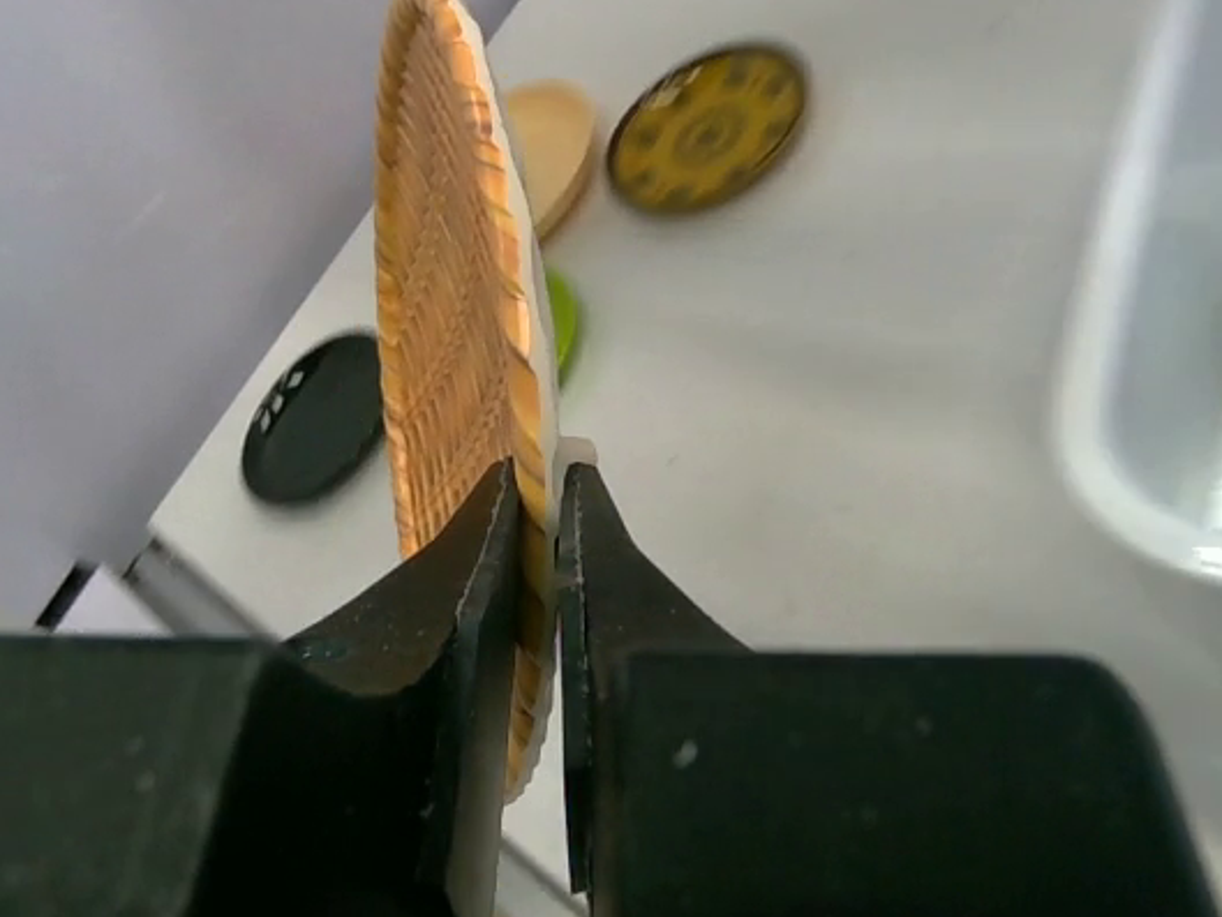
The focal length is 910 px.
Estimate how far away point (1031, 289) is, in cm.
42.6
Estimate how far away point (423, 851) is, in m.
0.07
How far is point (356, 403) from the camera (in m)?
0.67
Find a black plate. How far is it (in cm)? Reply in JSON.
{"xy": [313, 430], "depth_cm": 67.8}
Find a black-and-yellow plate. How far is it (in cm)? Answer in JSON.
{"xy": [712, 125], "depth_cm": 62.0}
